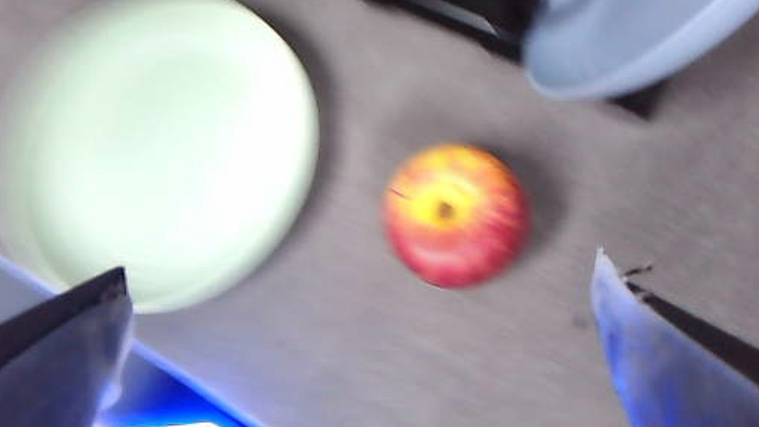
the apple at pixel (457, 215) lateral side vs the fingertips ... right
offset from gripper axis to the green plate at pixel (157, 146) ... left 13.3 centimetres / down 7.4 centimetres
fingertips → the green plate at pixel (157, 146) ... 32.2 centimetres
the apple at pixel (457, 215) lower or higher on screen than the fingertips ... higher
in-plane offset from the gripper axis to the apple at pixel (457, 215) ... right 4.3 centimetres / down 7.1 centimetres
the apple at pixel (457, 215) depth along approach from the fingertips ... 17.6 centimetres
